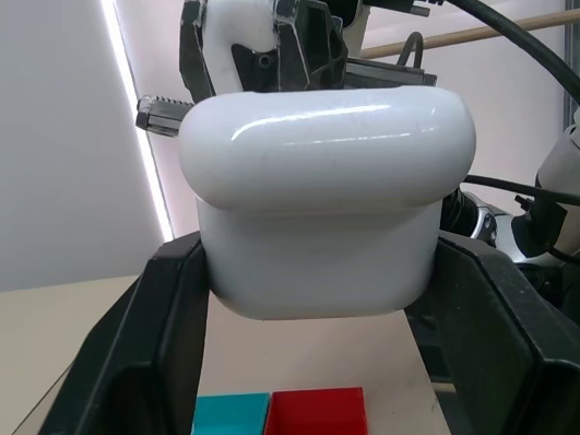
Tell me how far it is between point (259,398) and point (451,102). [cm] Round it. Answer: My estimate is 31 centimetres.
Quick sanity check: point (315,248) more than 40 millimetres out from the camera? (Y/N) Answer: Y.
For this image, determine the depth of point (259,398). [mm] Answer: That's 330 millimetres.
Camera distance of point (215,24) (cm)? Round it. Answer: About 12 centimetres.
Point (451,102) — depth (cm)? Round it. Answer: Its depth is about 7 centimetres.
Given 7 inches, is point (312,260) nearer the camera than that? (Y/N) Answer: Y.
